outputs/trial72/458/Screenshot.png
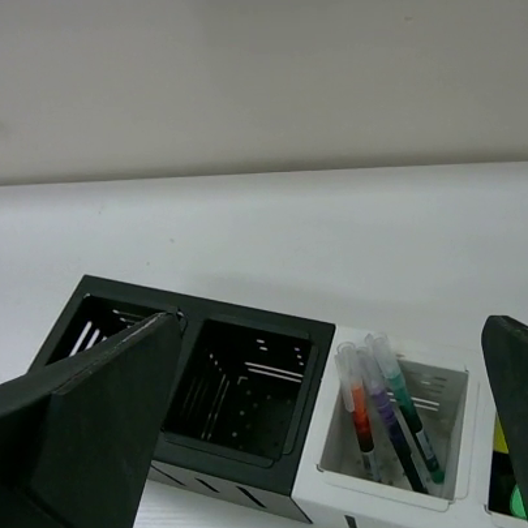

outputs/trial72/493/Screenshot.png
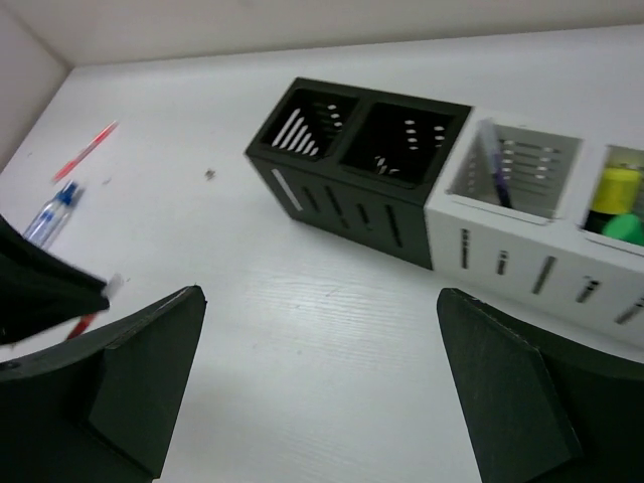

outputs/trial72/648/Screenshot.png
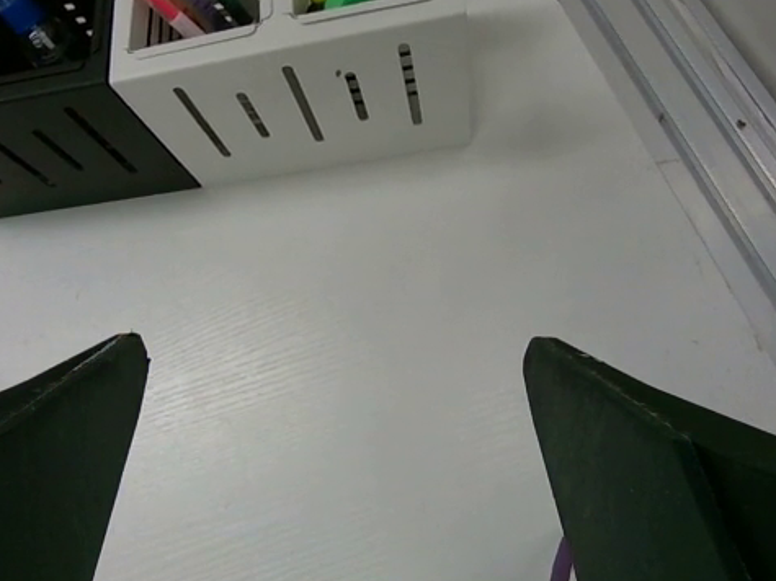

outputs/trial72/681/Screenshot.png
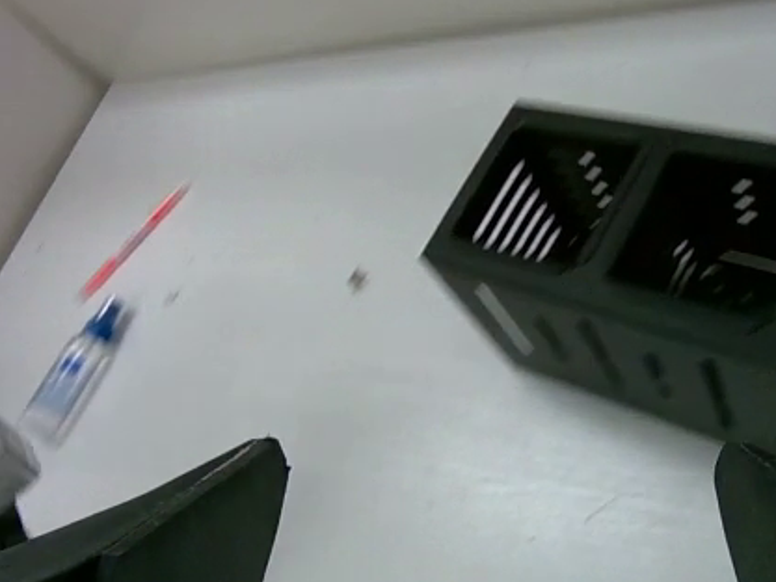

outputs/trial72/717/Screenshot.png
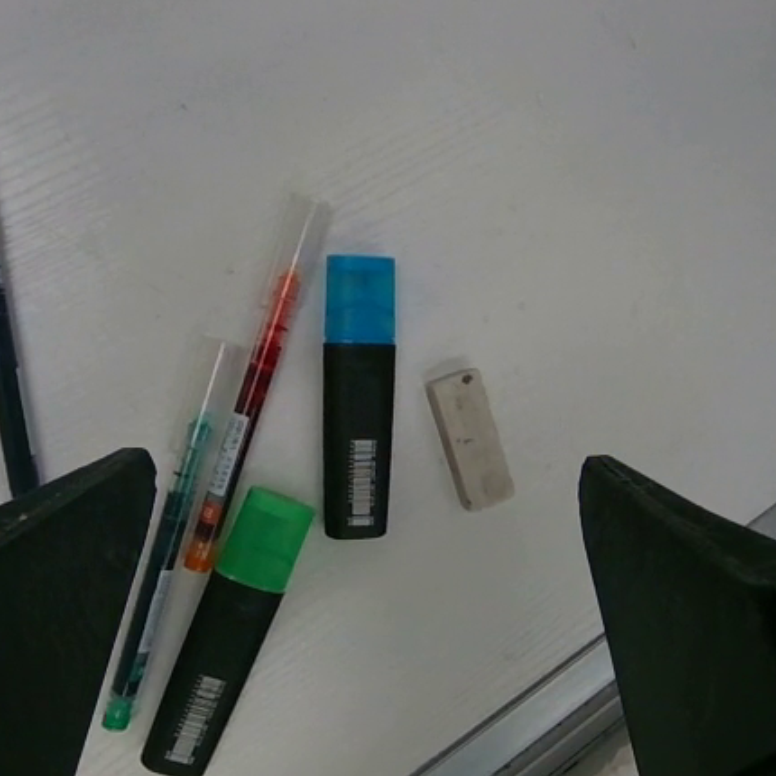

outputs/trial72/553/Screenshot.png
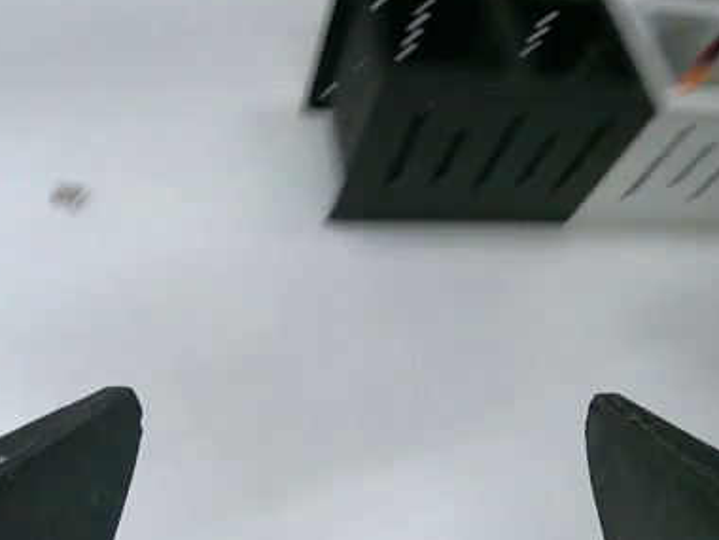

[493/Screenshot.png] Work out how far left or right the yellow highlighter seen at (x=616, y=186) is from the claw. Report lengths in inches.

right: 8.5 inches

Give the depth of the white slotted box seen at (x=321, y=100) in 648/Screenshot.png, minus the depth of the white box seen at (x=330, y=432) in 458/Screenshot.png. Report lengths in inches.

2.6 inches

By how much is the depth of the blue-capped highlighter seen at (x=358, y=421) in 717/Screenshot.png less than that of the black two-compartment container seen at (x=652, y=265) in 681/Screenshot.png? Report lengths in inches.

4.2 inches

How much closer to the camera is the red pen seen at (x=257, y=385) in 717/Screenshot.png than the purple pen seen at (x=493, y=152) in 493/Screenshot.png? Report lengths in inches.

2.8 inches

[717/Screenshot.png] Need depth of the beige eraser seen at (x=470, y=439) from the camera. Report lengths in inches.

10.8 inches

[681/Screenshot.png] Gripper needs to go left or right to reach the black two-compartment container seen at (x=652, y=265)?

right

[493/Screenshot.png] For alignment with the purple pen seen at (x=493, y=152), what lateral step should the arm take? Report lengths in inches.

right: 5.6 inches

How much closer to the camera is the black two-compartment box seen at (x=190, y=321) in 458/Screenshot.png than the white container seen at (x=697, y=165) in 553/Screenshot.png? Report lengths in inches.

7.0 inches

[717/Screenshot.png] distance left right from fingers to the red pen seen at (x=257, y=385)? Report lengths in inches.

left: 1.7 inches

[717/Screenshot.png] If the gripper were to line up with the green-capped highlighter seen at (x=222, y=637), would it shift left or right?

left

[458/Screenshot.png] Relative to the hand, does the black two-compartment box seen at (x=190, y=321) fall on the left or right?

left

